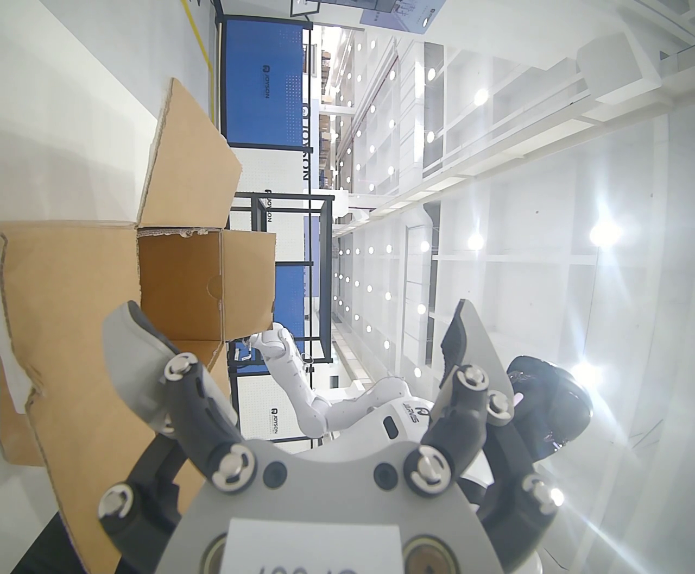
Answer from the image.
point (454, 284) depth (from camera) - 524.9 centimetres
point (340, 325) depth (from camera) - 852.9 centimetres
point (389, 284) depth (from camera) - 702.7 centimetres
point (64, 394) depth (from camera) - 12.2 centimetres
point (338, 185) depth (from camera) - 751.5 centimetres
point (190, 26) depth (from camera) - 203.2 centimetres
